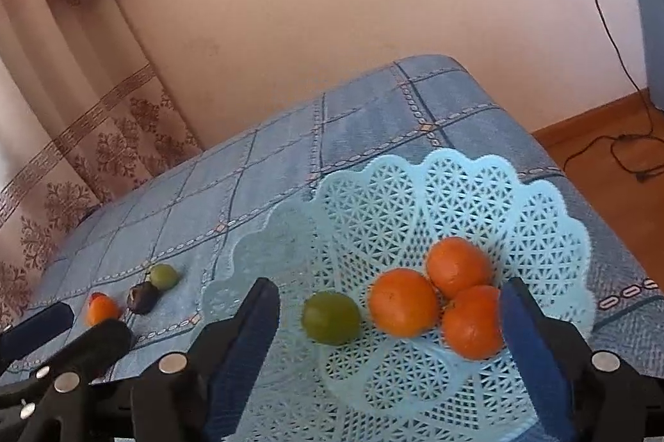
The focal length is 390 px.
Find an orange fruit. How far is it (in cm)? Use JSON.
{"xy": [402, 297], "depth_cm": 20.1}
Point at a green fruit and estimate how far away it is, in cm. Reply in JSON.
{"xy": [331, 318], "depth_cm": 21.1}
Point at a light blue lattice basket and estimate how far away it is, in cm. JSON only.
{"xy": [370, 416], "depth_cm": 18.1}
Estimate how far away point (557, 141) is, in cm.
143.0
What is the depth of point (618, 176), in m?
1.181
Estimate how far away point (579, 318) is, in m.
0.139
